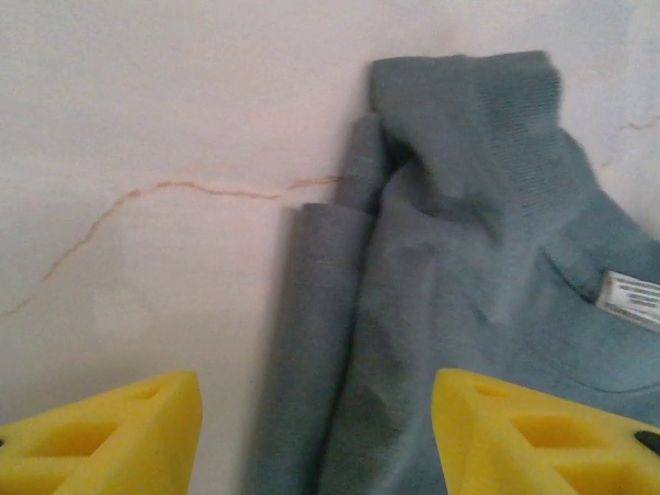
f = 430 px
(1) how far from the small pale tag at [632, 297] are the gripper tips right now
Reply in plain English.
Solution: The small pale tag at [632, 297] is located 13.7 centimeters from the end effector's fingertips.
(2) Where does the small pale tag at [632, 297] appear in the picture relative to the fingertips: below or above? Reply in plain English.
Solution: The small pale tag at [632, 297] appears above the fingertips in the picture.
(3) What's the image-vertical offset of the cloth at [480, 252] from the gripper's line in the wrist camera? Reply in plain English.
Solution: On the wrist cam picture, the cloth at [480, 252] is away from where the fingers aim, vertically, by 1.4 centimeters up.
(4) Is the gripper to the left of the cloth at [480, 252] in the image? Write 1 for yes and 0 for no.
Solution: 1
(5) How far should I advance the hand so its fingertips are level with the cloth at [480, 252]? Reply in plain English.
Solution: Along where the gripper points, the separation between its tips and the cloth at [480, 252] is 3.8 centimeters.
